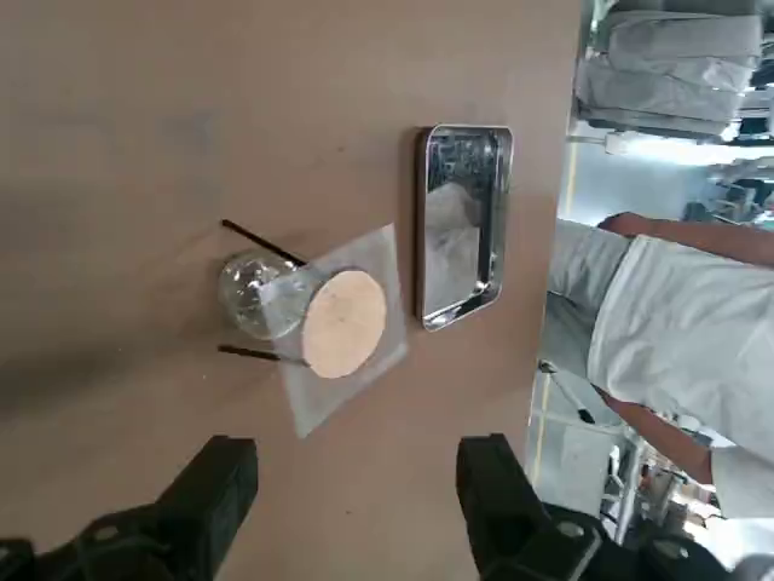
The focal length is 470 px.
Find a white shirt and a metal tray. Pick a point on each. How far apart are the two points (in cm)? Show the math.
White shirt: pixel (683, 332), depth ≈ 88.3 cm
Metal tray: pixel (466, 160), depth ≈ 63.3 cm
Difference across the image ≈ 52.1 cm
Depth difference = 88.3 − 63.3 = 25.0 cm
Total distance = √(difference across the image² + depth difference²) = √(52.1² + 25.0²) = 57.8 cm
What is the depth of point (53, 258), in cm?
30.8
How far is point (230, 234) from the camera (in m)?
0.40
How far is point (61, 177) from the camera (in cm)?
30.1
